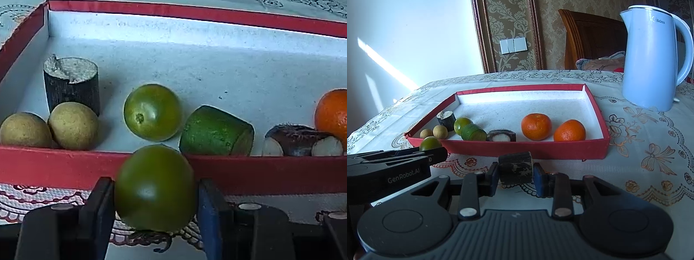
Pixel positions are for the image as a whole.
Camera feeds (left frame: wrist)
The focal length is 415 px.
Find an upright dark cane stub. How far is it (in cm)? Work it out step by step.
Location: (72, 84)
Edges: (44, 82), (98, 85)
Span in the image = sqrt((98 - 44)^2 + (85 - 82)^2) = 54 px
Real span: about 3.3 cm
Distance from the camera = focal length * real span / span in the image = 415 * 3.3 / 54 = 25.4 cm
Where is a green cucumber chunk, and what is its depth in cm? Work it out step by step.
Location: (216, 132)
Edges: (183, 129), (254, 131)
Span in the image = sqrt((254 - 183)^2 + (131 - 129)^2) = 71 px
Real span: about 3.8 cm
Distance from the camera = focal length * real span / span in the image = 415 * 3.8 / 71 = 22.2 cm
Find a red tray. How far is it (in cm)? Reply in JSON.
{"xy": [270, 169], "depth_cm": 19.2}
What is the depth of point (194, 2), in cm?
47.4
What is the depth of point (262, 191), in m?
0.20
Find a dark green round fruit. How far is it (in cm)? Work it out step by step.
Location: (156, 188)
Edges: (153, 232), (158, 145)
Span in the image = sqrt((158 - 153)^2 + (232 - 145)^2) = 87 px
Real span: about 3.2 cm
Distance from the camera = focal length * real span / span in the image = 415 * 3.2 / 87 = 15.3 cm
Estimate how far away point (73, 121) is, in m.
0.22
